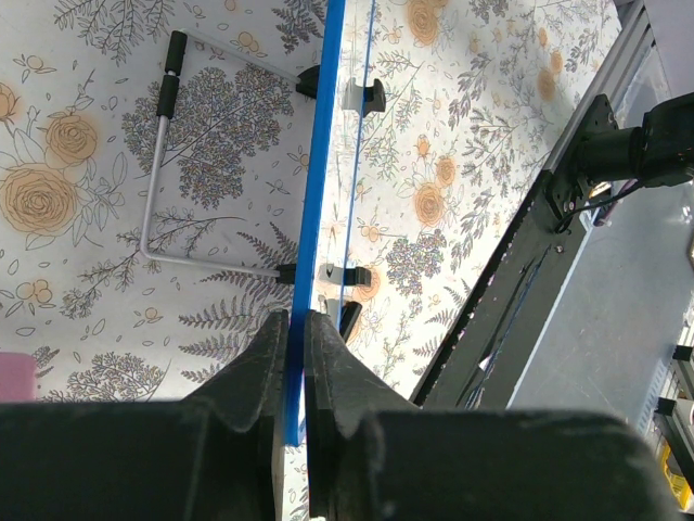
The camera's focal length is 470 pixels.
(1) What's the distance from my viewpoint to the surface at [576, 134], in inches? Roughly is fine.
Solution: About 25 in
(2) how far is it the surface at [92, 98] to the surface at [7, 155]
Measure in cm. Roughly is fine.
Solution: About 6 cm
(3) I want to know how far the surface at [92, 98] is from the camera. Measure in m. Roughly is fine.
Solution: About 0.27 m
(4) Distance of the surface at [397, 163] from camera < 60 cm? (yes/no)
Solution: Yes
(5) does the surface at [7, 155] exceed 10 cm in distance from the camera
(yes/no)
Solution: Yes
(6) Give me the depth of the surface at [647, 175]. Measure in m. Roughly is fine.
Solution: About 0.56 m
